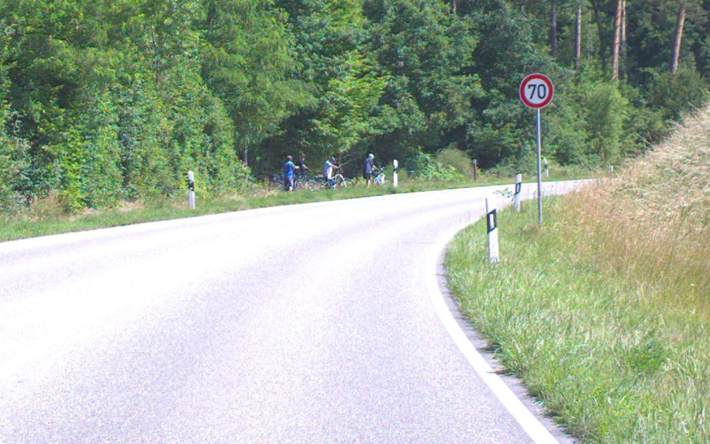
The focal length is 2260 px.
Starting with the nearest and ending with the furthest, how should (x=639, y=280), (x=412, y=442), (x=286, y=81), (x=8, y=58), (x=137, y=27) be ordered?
(x=412, y=442)
(x=639, y=280)
(x=8, y=58)
(x=137, y=27)
(x=286, y=81)

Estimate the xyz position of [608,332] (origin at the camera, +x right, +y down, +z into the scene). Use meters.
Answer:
(1.93, 0.84, 17.34)

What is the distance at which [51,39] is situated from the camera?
54.3 metres

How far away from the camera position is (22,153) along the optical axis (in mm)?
52215

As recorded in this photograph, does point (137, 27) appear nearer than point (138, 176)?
Yes

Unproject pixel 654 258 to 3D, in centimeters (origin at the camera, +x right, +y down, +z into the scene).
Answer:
(351, 43, 2664)

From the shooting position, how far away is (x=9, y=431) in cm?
1240

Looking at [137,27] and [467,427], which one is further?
[137,27]

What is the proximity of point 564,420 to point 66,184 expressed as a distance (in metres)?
42.8

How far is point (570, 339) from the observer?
1593 centimetres

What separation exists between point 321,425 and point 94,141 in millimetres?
44446

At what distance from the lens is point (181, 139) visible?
6541 centimetres

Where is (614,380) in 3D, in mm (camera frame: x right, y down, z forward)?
(1596, 967, 13969)

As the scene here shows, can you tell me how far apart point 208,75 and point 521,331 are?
177 ft

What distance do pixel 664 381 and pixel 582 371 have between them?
1.71ft

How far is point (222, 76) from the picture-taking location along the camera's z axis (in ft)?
253

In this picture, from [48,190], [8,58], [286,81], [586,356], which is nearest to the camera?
[586,356]

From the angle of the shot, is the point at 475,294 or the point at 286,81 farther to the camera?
the point at 286,81

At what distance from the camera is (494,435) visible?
1262 centimetres

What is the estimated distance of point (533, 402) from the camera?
1426 cm

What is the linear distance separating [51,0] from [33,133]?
317 centimetres

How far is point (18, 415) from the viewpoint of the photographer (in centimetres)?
1311

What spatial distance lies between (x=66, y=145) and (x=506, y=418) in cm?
4208
